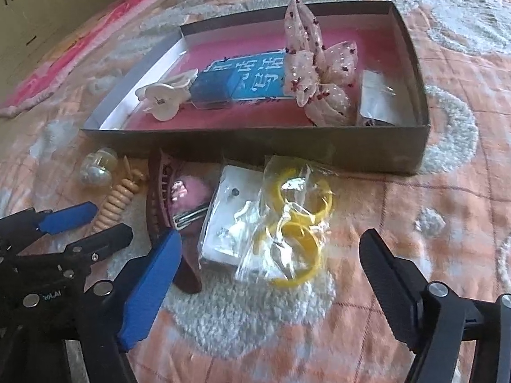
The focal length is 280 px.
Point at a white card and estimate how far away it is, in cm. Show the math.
Position in the image: (228, 221)
Edges: (209, 208), (257, 224)
Span in pixels = sqrt((257 - 209)^2 + (224 - 208)^2) = 51 px
Physical span ≈ 3.1 cm
Distance = focal length * physical span / span in pixels = 280 * 3.1 / 51 = 17.0 cm
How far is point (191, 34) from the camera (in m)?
0.367
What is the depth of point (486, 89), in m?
0.189
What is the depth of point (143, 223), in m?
0.189
